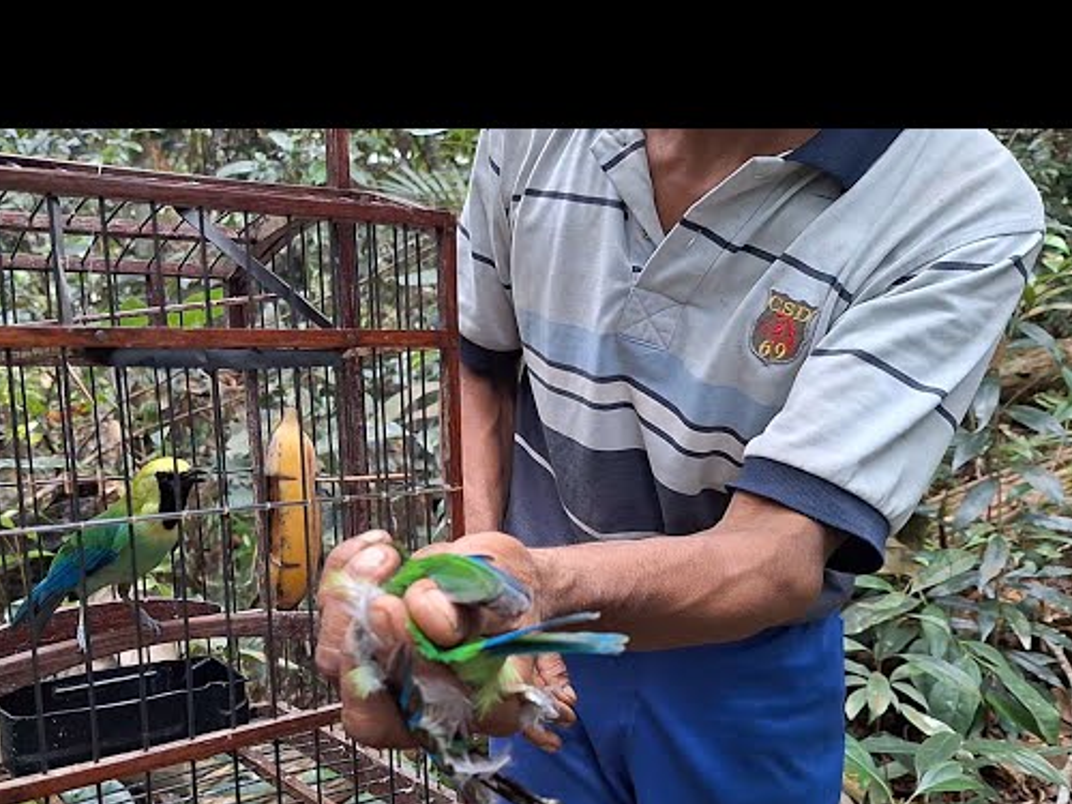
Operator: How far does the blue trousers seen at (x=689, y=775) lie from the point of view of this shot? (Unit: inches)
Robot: 51.1 inches
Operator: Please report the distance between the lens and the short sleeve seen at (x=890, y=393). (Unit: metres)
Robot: 1.127 metres
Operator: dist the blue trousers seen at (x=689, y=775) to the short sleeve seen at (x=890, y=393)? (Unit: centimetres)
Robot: 40.1 centimetres
